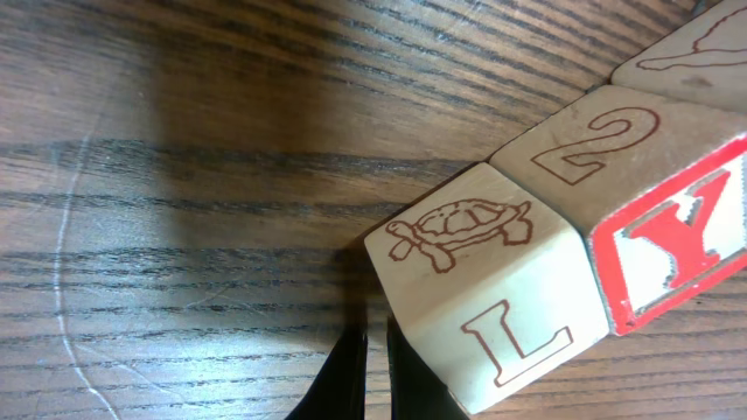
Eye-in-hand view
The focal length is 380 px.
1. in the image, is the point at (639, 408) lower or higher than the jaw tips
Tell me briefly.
In the image, the point at (639, 408) appears lower than the jaw tips.
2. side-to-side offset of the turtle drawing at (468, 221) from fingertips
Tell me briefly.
Close to 0.018 m right.
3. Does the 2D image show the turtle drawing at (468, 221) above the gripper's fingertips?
Yes.
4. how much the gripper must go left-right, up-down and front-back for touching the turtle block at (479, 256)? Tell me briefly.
Looks like 0.018 m right, 0.037 m up and 0.017 m back.
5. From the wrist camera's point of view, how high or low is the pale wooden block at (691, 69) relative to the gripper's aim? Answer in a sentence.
I'd say 0.065 m up.
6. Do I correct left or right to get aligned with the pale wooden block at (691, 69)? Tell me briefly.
My answer: right.
